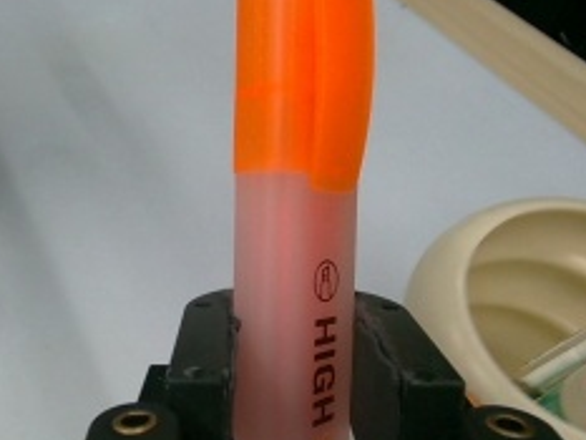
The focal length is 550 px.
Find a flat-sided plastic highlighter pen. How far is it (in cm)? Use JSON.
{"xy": [305, 31], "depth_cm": 7.4}
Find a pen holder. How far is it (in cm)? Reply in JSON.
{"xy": [526, 272], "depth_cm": 20.3}
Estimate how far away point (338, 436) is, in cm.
8.8
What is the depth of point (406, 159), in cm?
32.3
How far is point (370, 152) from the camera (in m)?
0.327
